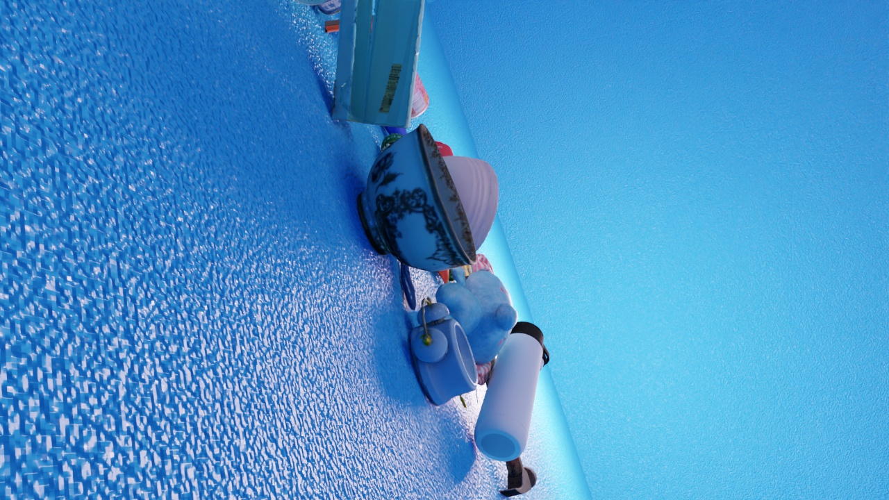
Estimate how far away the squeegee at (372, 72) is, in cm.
93.0
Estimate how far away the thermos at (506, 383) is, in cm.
90.0
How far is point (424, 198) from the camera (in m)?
0.64
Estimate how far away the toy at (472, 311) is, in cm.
85.0
